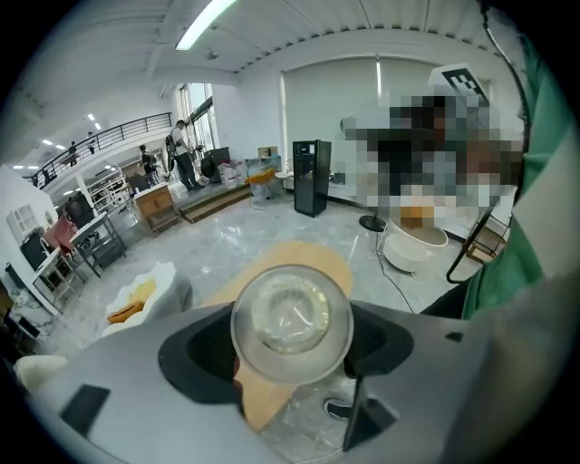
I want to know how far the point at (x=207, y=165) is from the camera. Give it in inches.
~115.8 inches

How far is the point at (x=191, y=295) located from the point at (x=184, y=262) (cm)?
~55.8 centimeters

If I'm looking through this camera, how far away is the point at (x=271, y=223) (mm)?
~2037 millimeters

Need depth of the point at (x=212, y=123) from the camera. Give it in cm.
~379.7 centimeters

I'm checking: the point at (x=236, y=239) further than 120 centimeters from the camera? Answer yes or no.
Yes

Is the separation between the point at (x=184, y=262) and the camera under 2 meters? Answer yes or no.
Yes

